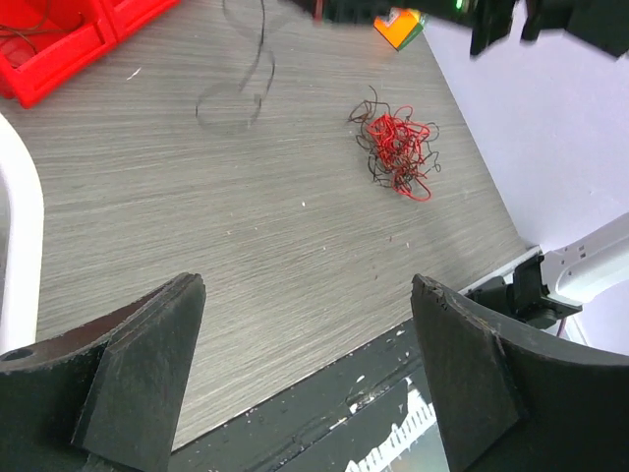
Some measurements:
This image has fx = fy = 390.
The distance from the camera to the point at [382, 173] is 603 mm.
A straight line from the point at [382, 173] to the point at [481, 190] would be 280 mm long.
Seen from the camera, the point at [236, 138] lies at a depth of 466 mm.
